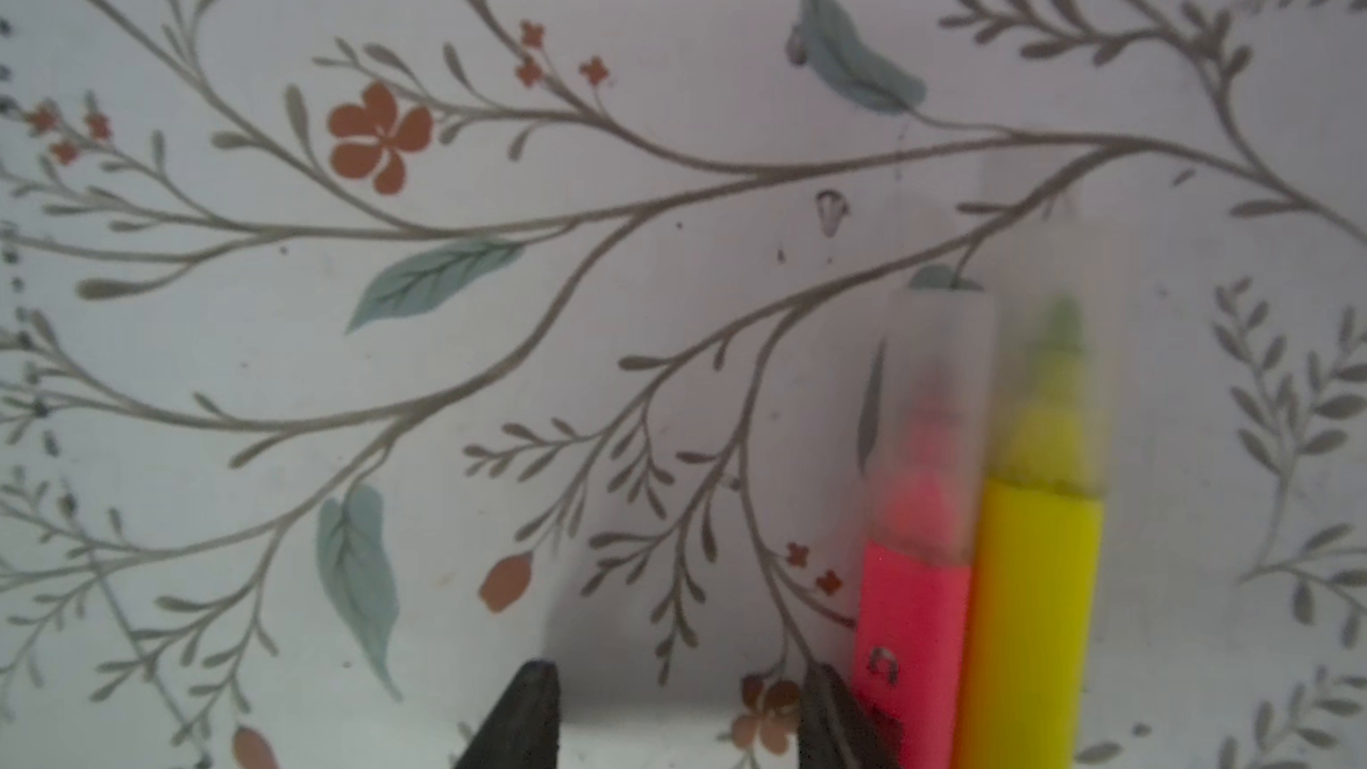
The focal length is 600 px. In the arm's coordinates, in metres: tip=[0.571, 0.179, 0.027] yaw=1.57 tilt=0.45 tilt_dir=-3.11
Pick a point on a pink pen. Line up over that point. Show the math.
Pink pen: pixel (936, 369)
Going straight down, the gripper lands at: (672, 683)
Gap right in the image ≈ 0.042 m
Gap up in the image ≈ 0.048 m
Image right, in the arm's axes = (cos(yaw), sin(yaw)) = (cos(1.57), sin(1.57)) = (0.001, 1.000)
Image up, in the arm's axes = (-sin(yaw), cos(yaw)) = (-1.000, 0.001)
Move = gap right × image right + gap up × image up = 0.042 × (0.001, 1.000) + 0.048 × (-1.000, 0.001) = (-0.048, 0.042) m
Goal = tip + move = (0.571, 0.179) + (-0.048, 0.042) = (0.523, 0.221) m
Length of the move = √((-0.048)² + 0.042²) = 0.064 m
Lined up before the move (within 0.02 m)? 0.064 ≥ 0.02, so no
